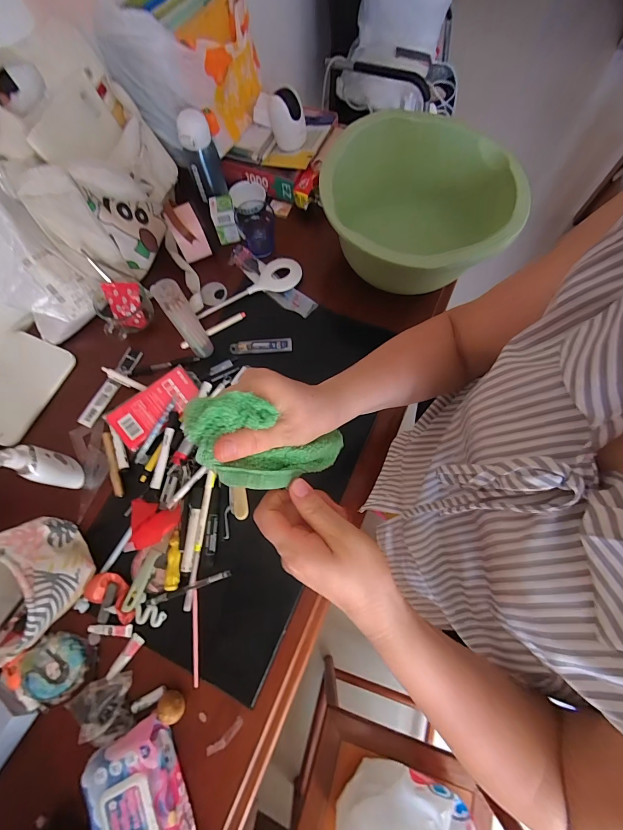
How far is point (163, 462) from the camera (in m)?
0.613
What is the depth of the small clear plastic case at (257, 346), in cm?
70.3
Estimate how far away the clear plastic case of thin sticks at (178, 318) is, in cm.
61.9
